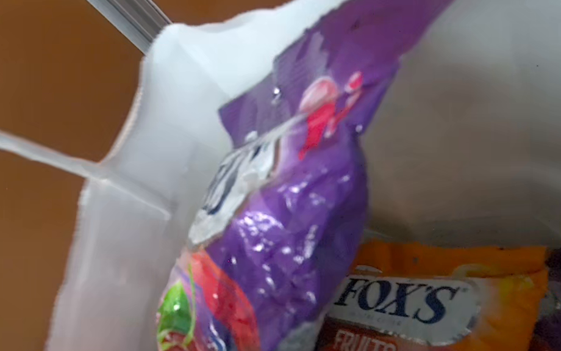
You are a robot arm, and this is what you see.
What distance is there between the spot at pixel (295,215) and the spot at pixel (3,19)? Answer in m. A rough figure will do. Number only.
0.50
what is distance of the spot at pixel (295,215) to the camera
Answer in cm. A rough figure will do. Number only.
8
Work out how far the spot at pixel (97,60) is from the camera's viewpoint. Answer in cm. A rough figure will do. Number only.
53
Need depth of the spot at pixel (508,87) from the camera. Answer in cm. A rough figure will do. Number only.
14
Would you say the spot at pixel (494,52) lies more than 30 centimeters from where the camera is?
No
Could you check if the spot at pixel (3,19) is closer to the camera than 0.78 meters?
Yes
